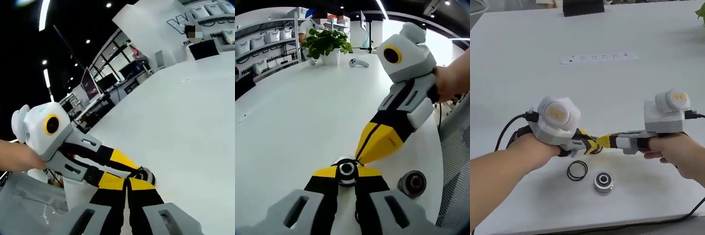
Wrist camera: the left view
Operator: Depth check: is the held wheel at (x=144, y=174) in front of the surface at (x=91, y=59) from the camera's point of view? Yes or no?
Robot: yes
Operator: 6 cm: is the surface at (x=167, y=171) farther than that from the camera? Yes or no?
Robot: yes
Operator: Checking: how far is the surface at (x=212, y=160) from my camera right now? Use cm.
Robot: about 8.9 cm
